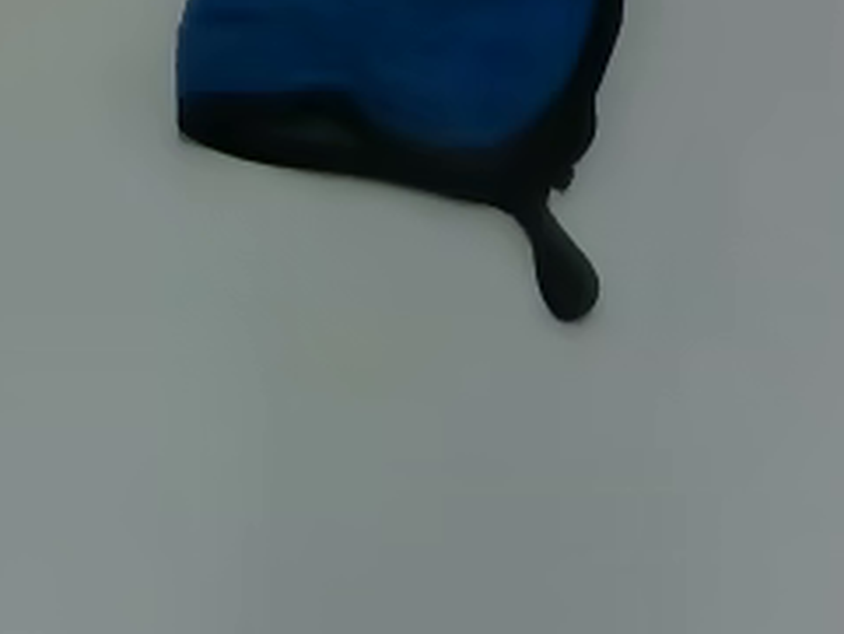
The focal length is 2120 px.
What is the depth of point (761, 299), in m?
0.57
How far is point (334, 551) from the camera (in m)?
0.53
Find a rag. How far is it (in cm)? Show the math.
Position in the image: (404, 33)
Edges: (176, 69), (594, 112)
Span in the image = √((594 − 176)² + (112 − 69)²) = 420 px
Physical span ≈ 11.5 cm
Distance from the camera = focal length × physical span ÷ span in the image = 2120 × 11.5 ÷ 420 = 58.0 cm
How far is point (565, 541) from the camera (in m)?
0.53
